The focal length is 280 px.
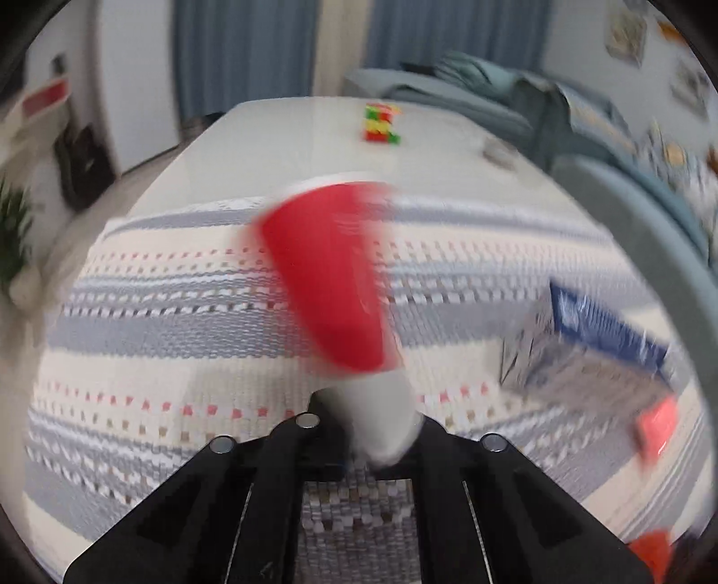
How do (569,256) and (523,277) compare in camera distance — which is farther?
(569,256)

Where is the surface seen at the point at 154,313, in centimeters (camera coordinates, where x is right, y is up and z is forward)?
(-13.5, -1.0, 14.6)

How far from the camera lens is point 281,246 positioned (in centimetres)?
7.0

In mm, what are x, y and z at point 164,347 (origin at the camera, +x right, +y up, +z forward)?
(-115, -30, 132)

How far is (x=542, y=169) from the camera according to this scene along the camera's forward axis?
90.3 cm

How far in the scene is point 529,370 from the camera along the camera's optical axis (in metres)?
0.119

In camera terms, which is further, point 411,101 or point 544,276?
point 411,101

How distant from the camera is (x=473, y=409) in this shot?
0.130m

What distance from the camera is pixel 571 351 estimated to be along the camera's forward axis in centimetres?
9.8

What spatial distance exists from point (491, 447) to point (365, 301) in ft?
0.186

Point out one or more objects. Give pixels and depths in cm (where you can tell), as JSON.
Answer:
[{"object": "pink packet", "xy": [657, 425]}, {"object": "red cup", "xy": [332, 274], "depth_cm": 6.9}]

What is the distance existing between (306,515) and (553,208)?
1.509 ft

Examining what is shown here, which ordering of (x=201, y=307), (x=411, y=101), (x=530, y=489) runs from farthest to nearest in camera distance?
1. (x=411, y=101)
2. (x=201, y=307)
3. (x=530, y=489)

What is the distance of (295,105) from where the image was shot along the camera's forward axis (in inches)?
21.88

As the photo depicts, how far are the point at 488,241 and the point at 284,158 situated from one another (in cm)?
26.4

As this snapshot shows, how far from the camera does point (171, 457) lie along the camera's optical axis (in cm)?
9.4

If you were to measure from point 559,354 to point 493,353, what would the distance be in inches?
2.12

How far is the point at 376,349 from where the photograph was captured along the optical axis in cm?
7.3
